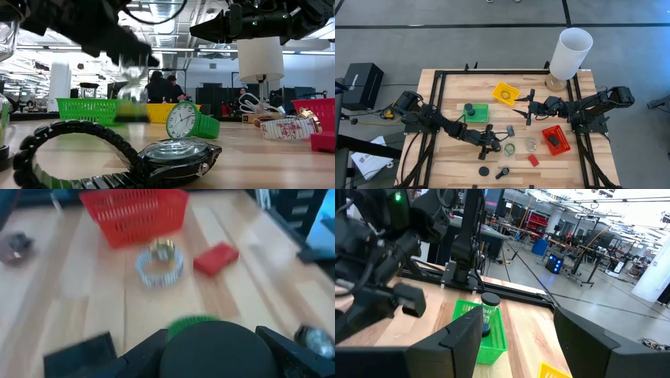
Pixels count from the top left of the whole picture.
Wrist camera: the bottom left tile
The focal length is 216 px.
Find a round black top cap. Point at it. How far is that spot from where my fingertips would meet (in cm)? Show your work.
Where the fingertips would meet: at (214, 336), depth ~ 11.0 cm
Round black top cap: at (217, 373), depth ~ 7.5 cm
Ahead = object depth - fingertip depth = 7.5 - 11.0 = -3.5 cm
Right of the fingertips ~ -0.2 cm
Down from the fingertips ~ 0.7 cm
Straight-line distance = sqrt(ahead**2 + right**2 + down**2) = sqrt((-3.5)**2 + (-0.2)**2 + 0.7**2) = 3.6 cm
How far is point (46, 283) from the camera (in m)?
0.29
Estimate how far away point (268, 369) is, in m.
0.08
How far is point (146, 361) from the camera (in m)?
0.07
